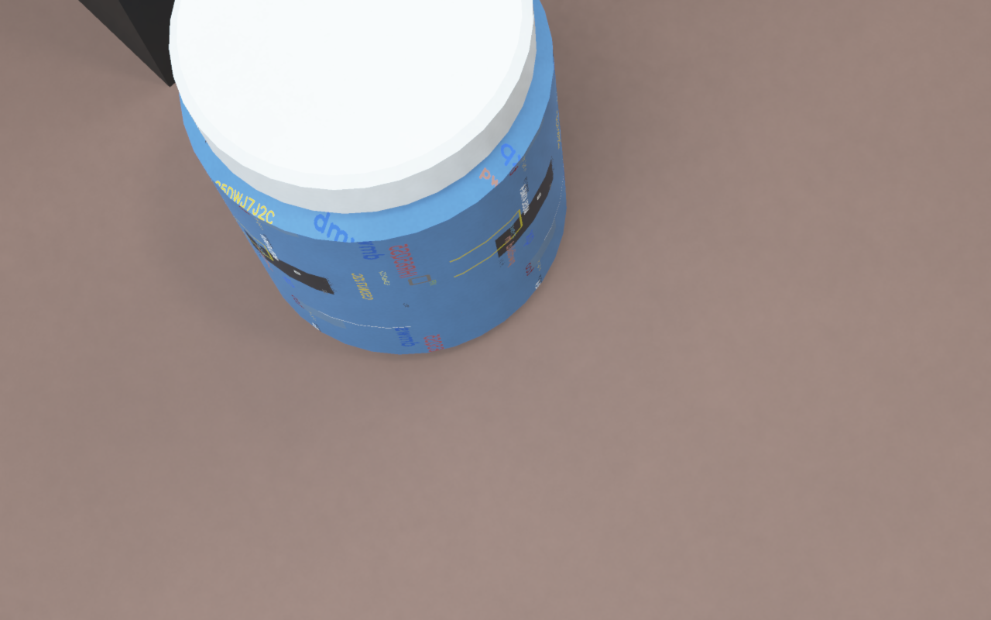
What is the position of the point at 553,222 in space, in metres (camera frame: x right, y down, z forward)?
(0.013, -0.020, 0.352)

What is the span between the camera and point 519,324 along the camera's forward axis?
0.37 m

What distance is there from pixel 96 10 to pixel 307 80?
135 millimetres

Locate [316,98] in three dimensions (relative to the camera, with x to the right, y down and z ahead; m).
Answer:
(-0.033, -0.039, 0.287)

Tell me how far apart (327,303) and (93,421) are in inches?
2.91

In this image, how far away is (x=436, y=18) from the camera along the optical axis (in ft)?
0.95

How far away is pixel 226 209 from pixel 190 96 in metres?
0.10

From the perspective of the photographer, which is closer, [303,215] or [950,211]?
[303,215]

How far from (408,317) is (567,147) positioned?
0.237 ft

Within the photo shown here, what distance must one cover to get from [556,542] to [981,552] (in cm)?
9.5

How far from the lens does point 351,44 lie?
29.0 centimetres

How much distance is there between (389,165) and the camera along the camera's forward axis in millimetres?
281

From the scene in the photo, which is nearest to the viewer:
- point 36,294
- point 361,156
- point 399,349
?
point 361,156

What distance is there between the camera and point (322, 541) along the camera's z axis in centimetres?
35.6

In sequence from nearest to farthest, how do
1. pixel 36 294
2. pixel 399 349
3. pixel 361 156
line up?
pixel 361 156
pixel 399 349
pixel 36 294

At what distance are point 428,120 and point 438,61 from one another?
0.01m

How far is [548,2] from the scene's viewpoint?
0.40 meters

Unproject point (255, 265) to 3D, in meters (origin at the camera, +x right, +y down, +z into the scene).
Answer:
(-0.060, -0.011, 0.381)

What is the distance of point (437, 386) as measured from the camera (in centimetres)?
36.7

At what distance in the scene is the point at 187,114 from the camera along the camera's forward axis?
1.014 feet

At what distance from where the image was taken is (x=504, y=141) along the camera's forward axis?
0.980 feet

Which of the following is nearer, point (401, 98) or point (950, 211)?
point (401, 98)
